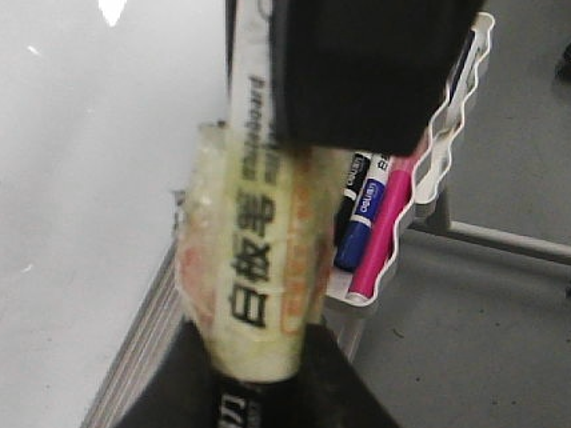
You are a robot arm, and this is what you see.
1. In this picture, how far from the camera is the spot at [128, 52]? I need it in millimetres. Digits only.
259
2. depth from camera for the spot at [214, 239]
I need it in millimetres. Digits only.
100
3. what is distance of the spot at [170, 148] to the camera
I need it in millimetres. Digits only.
265
4. If you measured straight from the spot at [128, 52] to the spot at [543, 36] with a ruler, what would you get? I need it in millimetres. Digits only.
1189
5. How much further away from here is the spot at [543, 36] than the spot at [264, 392]? I need it in millimetres. Digits only.
1175
6. Depth of the spot at [194, 403] from the viewer? I need it in millimetres. Digits only.
87
7. What's the camera's distance to the spot at [339, 79]? I need it in millimetres. Digits only.
90
8. Estimate how far the spot at [214, 239] lies from the spot at [194, 403] in the physical scene. I need it in millimetres. Digits only.
25
